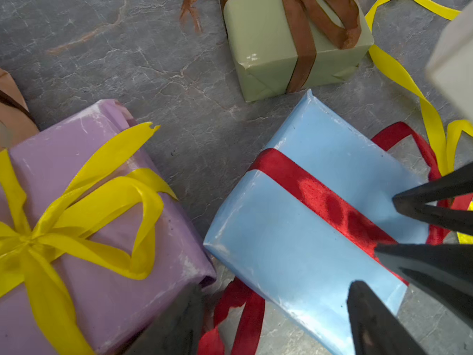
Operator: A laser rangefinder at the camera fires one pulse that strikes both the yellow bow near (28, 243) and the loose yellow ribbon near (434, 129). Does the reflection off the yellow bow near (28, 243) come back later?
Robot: no
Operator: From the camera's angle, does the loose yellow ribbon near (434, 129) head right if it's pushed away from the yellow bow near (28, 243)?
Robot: yes
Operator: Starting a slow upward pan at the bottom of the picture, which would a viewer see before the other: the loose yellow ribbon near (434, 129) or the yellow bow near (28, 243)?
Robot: the yellow bow
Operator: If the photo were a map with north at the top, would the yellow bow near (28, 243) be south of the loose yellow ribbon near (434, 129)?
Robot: yes
